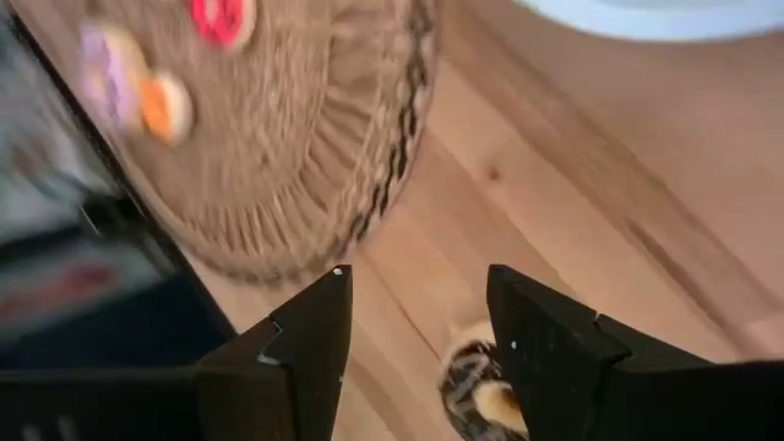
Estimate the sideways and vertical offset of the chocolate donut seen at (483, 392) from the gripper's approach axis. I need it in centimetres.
3.7 centimetres to the right, 9.7 centimetres down
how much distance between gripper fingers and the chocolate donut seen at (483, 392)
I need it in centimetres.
12.0 centimetres
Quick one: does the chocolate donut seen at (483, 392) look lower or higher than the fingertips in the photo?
lower
